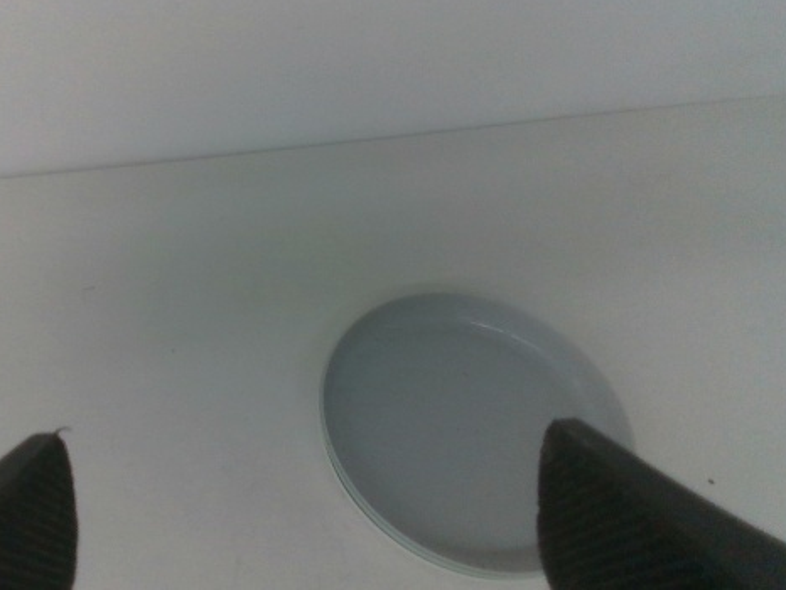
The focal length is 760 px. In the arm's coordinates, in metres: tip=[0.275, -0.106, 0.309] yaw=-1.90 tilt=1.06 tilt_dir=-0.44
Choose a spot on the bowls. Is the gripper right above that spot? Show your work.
Bowls: pixel (473, 430)
Going straight down, the gripper lands: below the picture
Error right in the picture ≈ 0.169 m
Error up in the picture ≈ 0.180 m
Picture right, in the arm's axes = (cos(yaw), sin(yaw)) = (cos(-1.90), sin(-1.90)) = (-0.323, -0.946)
Picture up, in the arm's axes = (-sin(yaw), cos(yaw)) = (0.946, -0.323)
Move = error right × picture right + error up × picture up = 0.169 × (-0.323, -0.946) + 0.180 × (0.946, -0.323) = (0.116, -0.218) m
New position = tip + move = (0.275, -0.106) + (0.116, -0.218) = (0.391, -0.324) m
Distance to move = √(0.116² + (-0.218)²) = 0.247 m
Lined up (within 0.02 m)? 0.247 ≥ 0.02, so no
